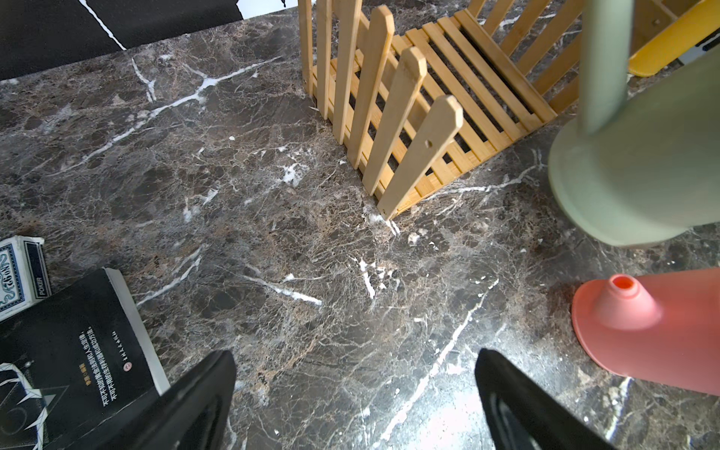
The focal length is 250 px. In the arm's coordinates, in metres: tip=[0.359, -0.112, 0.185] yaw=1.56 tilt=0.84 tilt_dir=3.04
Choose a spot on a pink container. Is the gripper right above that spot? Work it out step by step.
Pink container: at (646, 324)
Where the gripper would land: (336, 336)
Offset right in the image ≈ 0.260 m
Offset up in the image ≈ 0.011 m
Image right, in the arm's axes = (cos(yaw), sin(yaw)) = (cos(1.56), sin(1.56)) = (0.011, 1.000)
Image up, in the arm's axes = (-sin(yaw), cos(yaw)) = (-1.000, 0.011)
Move = offset right * image right + offset up * image up = 0.260 * (0.011, 1.000) + 0.011 * (-1.000, 0.011) = (-0.008, 0.260) m
New position = tip + move = (0.359, -0.112) + (-0.008, 0.260) = (0.351, 0.148) m
Length of the move = sqrt((-0.008)^2 + 0.260^2) = 0.260 m
Lined up (within 0.02 m)? 0.260 >= 0.02, so no
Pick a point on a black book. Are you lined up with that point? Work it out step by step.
Black book: at (81, 369)
Where the gripper would land: (336, 336)
Offset right in the image ≈ -0.212 m
Offset up in the image ≈ -0.021 m
Image right, in the arm's axes = (cos(yaw), sin(yaw)) = (cos(1.56), sin(1.56)) = (0.011, 1.000)
Image up, in the arm's axes = (-sin(yaw), cos(yaw)) = (-1.000, 0.011)
Move = offset right * image right + offset up * image up = -0.212 * (0.011, 1.000) + (-0.021) * (-1.000, 0.011) = (0.019, -0.212) m
New position = tip + move = (0.359, -0.112) + (0.019, -0.212) = (0.378, -0.324) m
Length of the move = sqrt(0.019^2 + (-0.212)^2) = 0.213 m
Lined up (within 0.02 m)? 0.213 >= 0.02, so no
